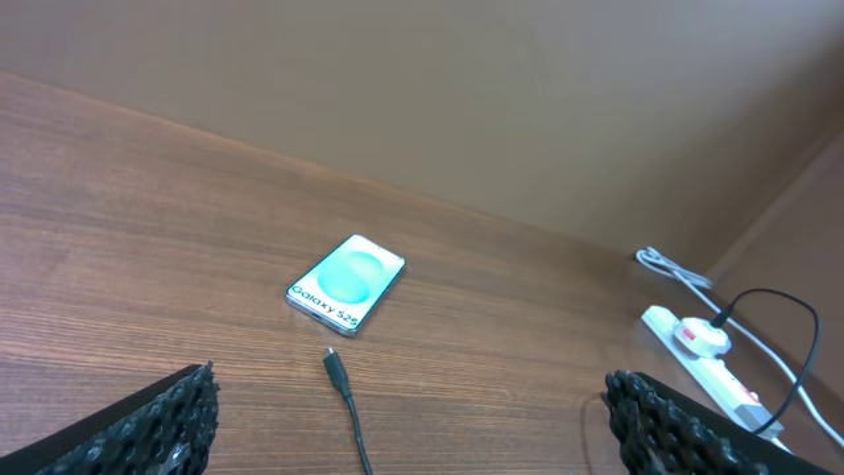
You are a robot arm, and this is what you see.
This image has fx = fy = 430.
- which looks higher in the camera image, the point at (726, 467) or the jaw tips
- the jaw tips
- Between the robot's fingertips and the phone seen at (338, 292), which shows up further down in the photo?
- the robot's fingertips
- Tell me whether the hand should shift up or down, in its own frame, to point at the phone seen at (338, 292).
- down
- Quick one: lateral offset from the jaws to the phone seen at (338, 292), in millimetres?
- 76 millimetres to the left
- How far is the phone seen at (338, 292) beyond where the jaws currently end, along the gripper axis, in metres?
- 0.254 metres
